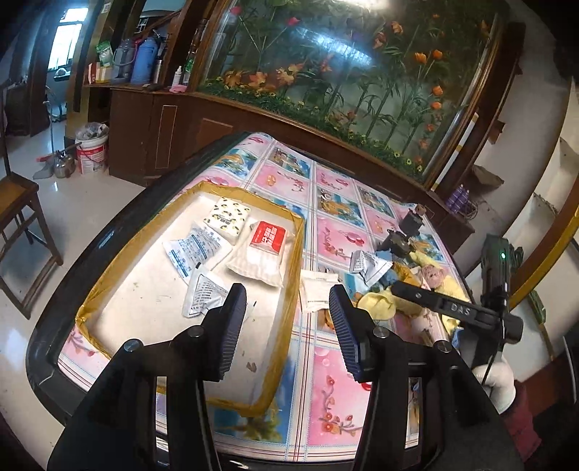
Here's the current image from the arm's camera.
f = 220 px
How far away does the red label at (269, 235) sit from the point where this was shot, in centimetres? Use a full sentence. The red label at (269, 235) lies at roughly 30.3 centimetres from the camera.
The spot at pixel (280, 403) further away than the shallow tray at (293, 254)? no
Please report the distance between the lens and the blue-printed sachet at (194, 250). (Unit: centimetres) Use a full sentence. The blue-printed sachet at (194, 250) lies at roughly 24.7 centimetres from the camera.
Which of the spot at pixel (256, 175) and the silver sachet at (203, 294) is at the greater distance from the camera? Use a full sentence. Ranking the spot at pixel (256, 175) and the silver sachet at (203, 294) by depth, the farther comes out as the spot at pixel (256, 175).
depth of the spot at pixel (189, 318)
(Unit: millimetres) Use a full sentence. In camera coordinates, the spot at pixel (189, 318) has a depth of 209 millimetres.
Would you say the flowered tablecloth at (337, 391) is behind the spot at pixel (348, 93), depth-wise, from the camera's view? no
